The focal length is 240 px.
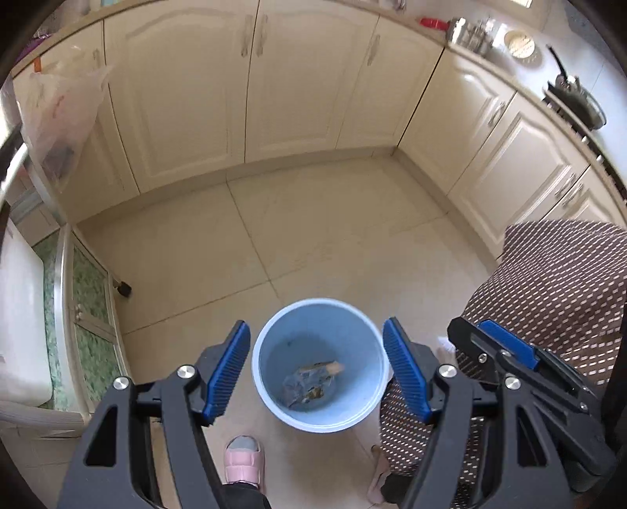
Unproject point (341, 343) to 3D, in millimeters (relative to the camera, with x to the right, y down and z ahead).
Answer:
(61, 189, 532)

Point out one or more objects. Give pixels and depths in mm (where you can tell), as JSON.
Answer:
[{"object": "green-fronted cabinet", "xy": [86, 313]}, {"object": "pink slipper", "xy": [243, 460], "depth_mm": 401}, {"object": "brown dotted dress", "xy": [557, 290]}, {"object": "light blue bin", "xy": [319, 364], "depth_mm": 533}, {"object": "crumpled foil wrapper", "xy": [308, 386], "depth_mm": 501}, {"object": "plastic bag", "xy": [59, 114]}]

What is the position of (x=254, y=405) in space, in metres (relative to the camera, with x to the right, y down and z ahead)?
(-0.156, 0.369, 0.523)

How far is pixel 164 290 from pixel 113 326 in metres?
0.226

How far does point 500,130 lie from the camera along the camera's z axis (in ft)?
2.189

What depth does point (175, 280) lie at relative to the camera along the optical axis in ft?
2.157

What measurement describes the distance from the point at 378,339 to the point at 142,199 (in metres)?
0.915

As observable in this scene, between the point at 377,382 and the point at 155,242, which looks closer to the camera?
the point at 377,382

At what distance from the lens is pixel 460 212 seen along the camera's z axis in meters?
1.027

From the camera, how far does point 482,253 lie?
0.975 meters

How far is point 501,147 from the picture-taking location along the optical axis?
0.700m

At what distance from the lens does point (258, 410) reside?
0.519 metres

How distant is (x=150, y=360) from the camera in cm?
51.9

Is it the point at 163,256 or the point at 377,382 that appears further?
the point at 163,256

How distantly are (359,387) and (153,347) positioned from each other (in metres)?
0.558

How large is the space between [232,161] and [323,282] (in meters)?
0.571

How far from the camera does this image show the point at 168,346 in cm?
55.5
